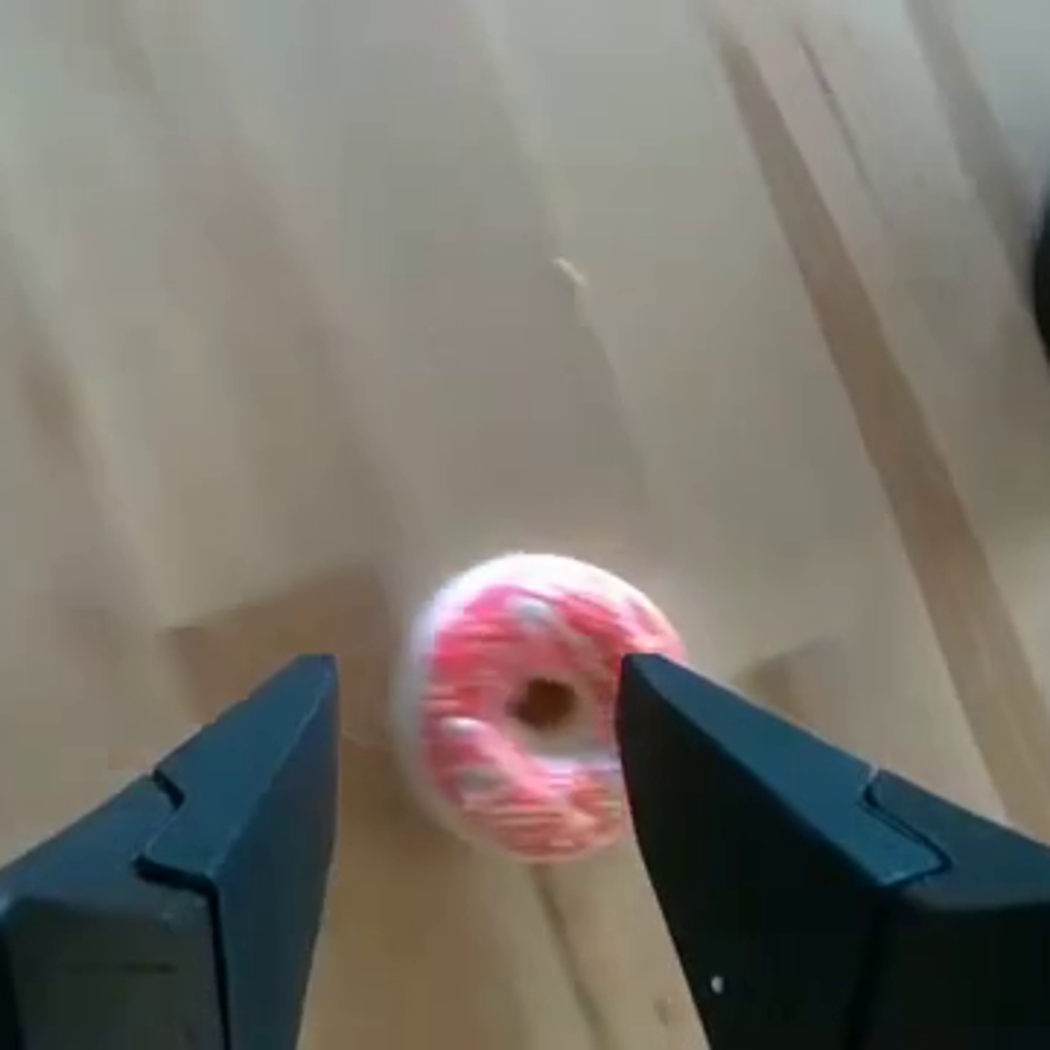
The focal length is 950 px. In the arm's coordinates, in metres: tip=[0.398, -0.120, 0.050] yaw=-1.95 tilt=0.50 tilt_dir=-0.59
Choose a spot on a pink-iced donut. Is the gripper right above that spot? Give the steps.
Pink-iced donut: pixel (526, 631)
Spot straight below the gripper: (445, 682)
Gap right in the picture: about 0.013 m
Gap up in the picture: about 0.007 m
Picture right, in the arm's axes = (cos(yaw), sin(yaw)) = (cos(-1.95), sin(-1.95)) = (-0.370, -0.929)
Picture up, in the arm's axes = (-sin(yaw), cos(yaw)) = (0.929, -0.370)
Move = gap right * picture right + gap up * picture up = 0.013 * (-0.370, -0.929) + 0.007 * (0.929, -0.370) = (0.002, -0.015) m
Target = tip + move = (0.398, -0.120) + (0.002, -0.015) = (0.400, -0.135) m
Length of the move = sqrt(0.002^2 + (-0.015)^2) = 0.015 m
Lined up (within 0.02 m)? 0.015 < 0.02, so yes
